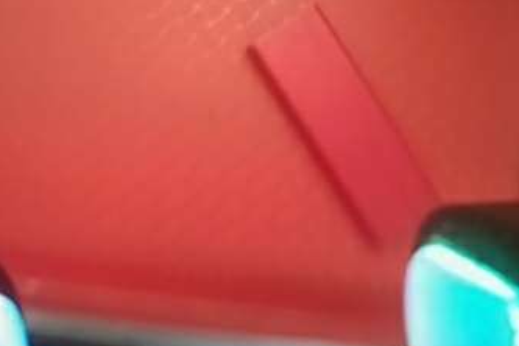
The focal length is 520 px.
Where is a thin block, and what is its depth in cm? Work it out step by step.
Pixel: (345, 123)
Edge pixels: (320, 160), (386, 116)
Apparent span = sqrt((386 - 320)^2 + (160 - 116)^2) = 79 px
Actual span ≈ 3.0 cm
Depth = focal length * actual span / apparent span = 520 * 3.0 / 79 = 19.7 cm
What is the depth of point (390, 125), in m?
0.195
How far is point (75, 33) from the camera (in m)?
0.197
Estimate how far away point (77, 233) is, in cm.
19.4
